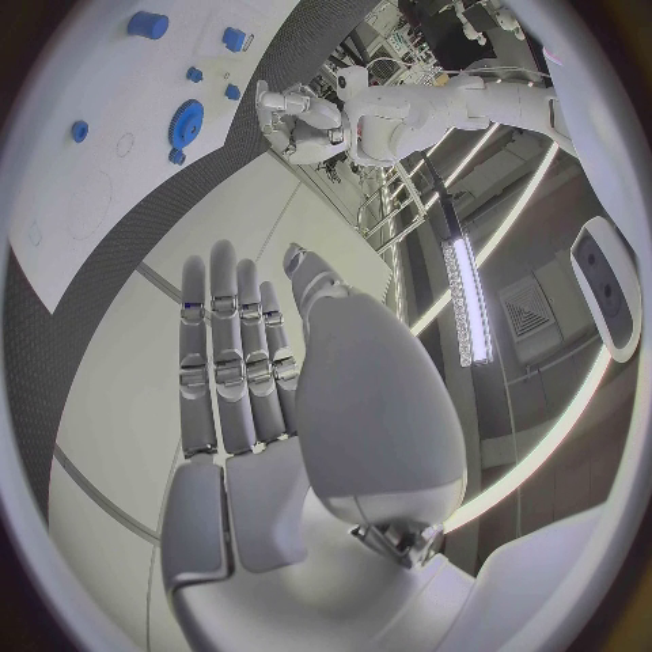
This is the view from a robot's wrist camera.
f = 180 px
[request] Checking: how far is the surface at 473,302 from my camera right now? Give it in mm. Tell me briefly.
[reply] Estimated at 490mm.
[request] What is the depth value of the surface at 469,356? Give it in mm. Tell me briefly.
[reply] Looks like 475mm.
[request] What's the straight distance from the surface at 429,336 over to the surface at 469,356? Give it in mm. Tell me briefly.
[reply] Straight line: 1909mm.
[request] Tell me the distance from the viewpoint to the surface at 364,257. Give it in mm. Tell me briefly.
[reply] 1230mm from the camera.
